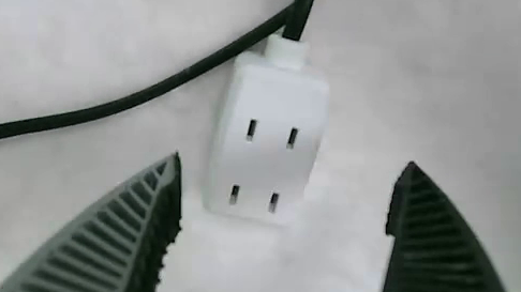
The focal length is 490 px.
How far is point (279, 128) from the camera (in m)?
0.14
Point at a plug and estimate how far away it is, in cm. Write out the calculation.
Position in the image: (274, 114)
Opposite edges: (219, 116), (319, 145)
Size in pixels = √((319 - 219)² + (145 - 116)²) = 104 px
Physical size ≈ 3.1 cm
Depth = focal length · physical size / size in pixels = 490 · 3.1 / 104 = 14.6 cm
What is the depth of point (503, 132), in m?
0.15
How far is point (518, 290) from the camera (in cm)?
17.5
